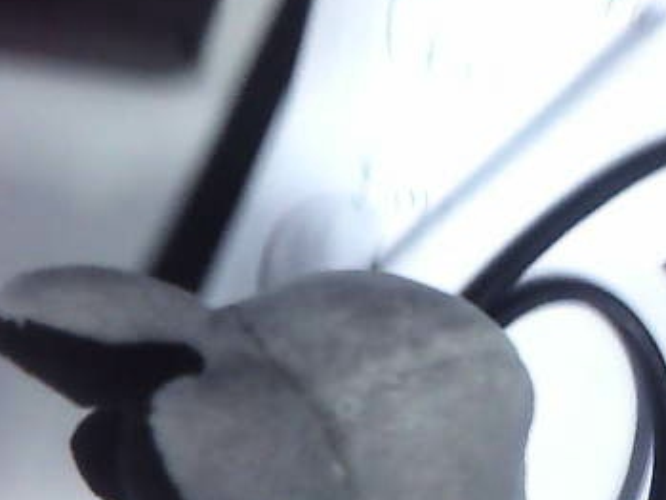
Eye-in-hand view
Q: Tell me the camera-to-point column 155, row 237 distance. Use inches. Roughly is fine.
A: 7
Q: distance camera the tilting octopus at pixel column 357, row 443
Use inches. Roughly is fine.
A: 4
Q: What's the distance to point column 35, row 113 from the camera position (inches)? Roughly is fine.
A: 7
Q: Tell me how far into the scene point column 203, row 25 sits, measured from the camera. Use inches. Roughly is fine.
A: 6
